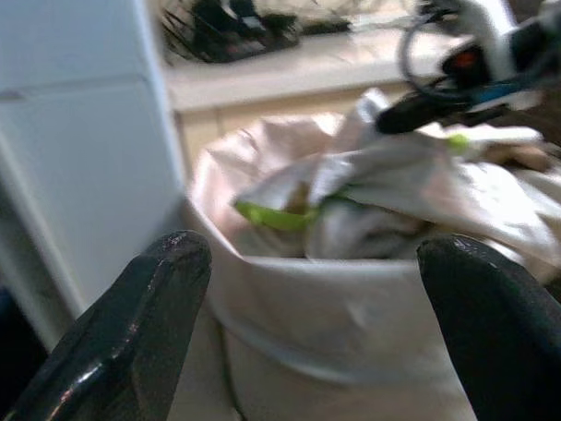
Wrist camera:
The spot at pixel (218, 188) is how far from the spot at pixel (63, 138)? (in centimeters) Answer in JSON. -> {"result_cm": 15.4}
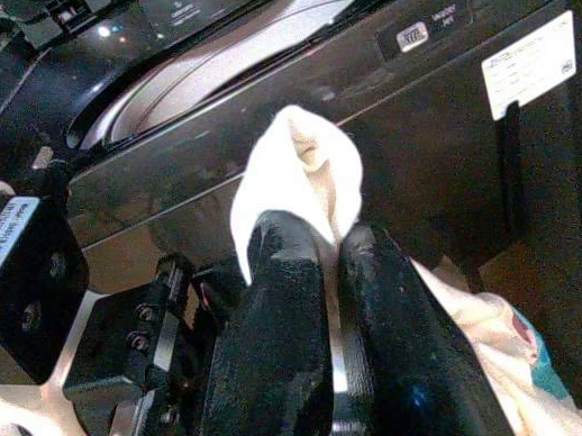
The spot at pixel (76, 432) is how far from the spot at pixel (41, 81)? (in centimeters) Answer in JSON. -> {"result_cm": 67.4}
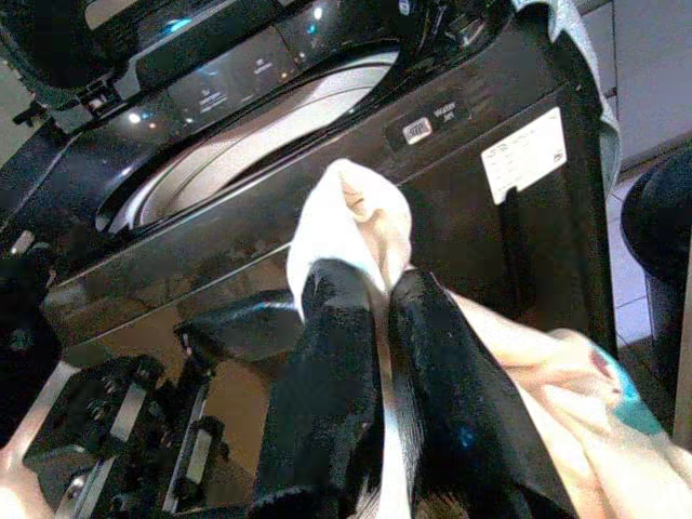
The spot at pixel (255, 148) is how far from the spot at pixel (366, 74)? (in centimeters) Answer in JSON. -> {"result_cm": 23.7}
